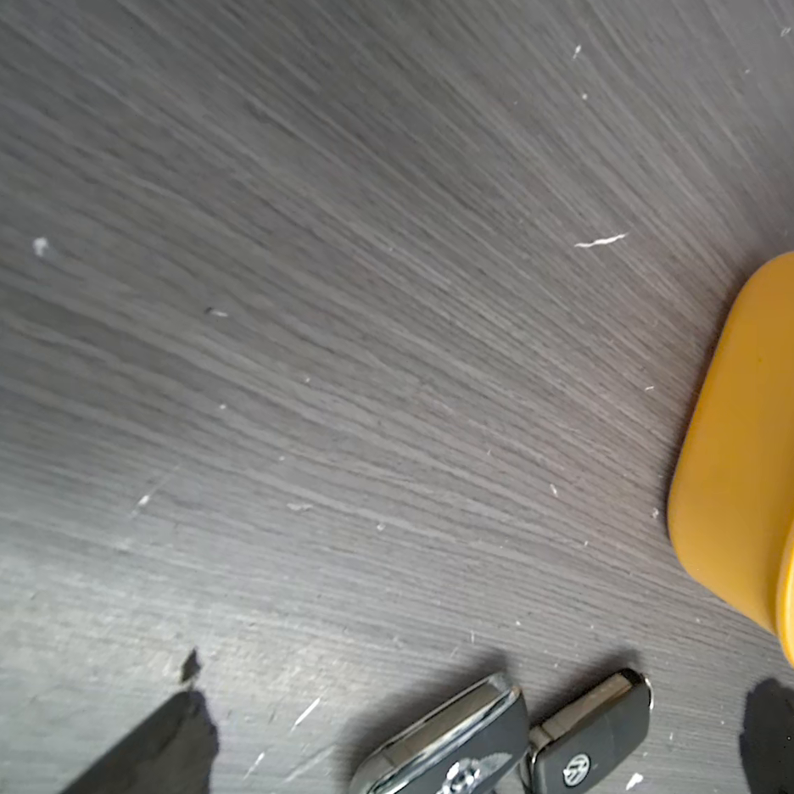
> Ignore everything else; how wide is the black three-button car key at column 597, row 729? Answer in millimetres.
It's about 33 mm across.
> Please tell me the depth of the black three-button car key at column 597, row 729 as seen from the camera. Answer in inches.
Approximately 8.9 in.
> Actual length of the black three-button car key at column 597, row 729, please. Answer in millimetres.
It measures roughly 65 mm.
